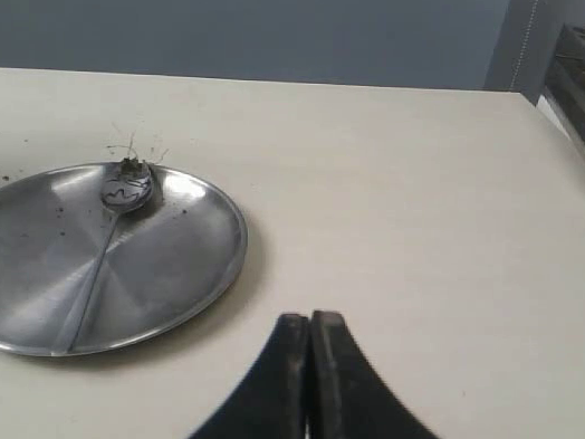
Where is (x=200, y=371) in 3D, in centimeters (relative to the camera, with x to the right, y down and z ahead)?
(-5.4, 8.9, 33.0)

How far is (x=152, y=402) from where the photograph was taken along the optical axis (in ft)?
1.025

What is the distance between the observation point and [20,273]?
0.376 metres

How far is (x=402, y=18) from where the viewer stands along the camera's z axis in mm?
871

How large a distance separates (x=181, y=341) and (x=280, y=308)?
0.222ft

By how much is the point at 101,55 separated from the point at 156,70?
0.280ft

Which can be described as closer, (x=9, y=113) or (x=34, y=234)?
(x=34, y=234)

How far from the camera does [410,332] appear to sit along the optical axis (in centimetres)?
36.2

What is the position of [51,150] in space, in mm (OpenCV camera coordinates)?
(-218, -63, 510)

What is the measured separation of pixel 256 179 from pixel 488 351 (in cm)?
24.5

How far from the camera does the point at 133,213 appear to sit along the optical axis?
0.431m

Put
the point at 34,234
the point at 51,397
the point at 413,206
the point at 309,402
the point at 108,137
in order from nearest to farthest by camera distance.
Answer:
the point at 309,402
the point at 51,397
the point at 34,234
the point at 413,206
the point at 108,137

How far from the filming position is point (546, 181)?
0.525m

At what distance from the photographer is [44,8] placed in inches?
32.50

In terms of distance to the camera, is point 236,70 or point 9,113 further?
point 236,70

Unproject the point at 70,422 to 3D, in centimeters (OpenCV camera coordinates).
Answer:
(-11.7, 10.7, 30.1)

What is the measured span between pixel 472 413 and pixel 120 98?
47.4cm

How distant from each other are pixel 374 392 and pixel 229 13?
2.770 feet

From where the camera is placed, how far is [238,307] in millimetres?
371

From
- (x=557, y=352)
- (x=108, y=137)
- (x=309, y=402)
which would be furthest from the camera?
(x=108, y=137)

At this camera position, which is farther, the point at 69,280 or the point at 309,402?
the point at 69,280

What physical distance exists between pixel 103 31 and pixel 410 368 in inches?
28.81

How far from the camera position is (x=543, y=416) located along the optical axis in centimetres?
31.8
